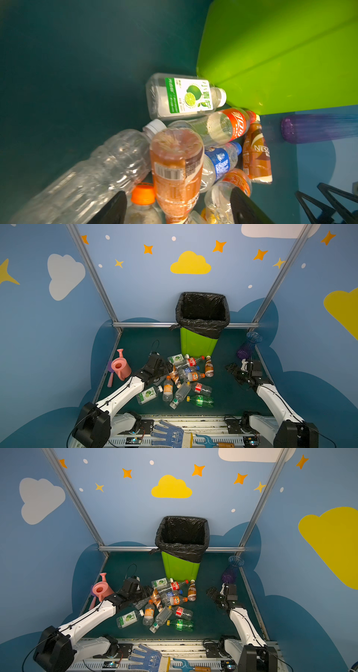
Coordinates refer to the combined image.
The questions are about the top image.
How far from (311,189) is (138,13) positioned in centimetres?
80.8

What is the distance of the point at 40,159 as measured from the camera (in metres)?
0.14

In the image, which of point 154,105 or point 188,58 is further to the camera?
point 188,58

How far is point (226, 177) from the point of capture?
0.732 feet

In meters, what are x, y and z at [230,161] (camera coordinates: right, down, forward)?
(0.099, 0.068, 0.230)

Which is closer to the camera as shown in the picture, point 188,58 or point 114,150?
point 114,150

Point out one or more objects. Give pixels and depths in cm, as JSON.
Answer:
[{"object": "brown-labelled bottle", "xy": [176, 166], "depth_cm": 11.1}, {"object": "orange-capped bottle", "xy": [143, 196], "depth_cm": 15.3}]

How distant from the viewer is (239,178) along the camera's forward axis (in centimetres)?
22.6

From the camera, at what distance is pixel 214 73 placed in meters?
0.24

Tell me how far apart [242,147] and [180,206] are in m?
0.27

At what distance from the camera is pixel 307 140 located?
42.7 cm

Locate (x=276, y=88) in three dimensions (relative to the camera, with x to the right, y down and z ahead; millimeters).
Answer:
(180, -55, 225)

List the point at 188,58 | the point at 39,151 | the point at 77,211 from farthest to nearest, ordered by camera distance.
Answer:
1. the point at 188,58
2. the point at 39,151
3. the point at 77,211

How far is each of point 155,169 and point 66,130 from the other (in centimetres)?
12.3

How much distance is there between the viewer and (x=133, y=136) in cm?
15.4

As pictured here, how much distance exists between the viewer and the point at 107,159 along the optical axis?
133 millimetres

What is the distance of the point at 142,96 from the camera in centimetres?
20.5

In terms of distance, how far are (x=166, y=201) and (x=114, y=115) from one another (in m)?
0.13
